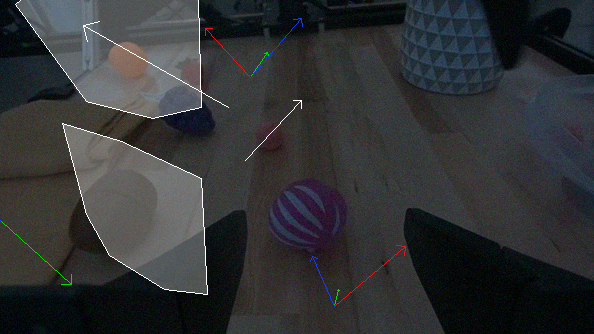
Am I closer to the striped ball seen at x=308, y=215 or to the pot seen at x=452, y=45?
the striped ball
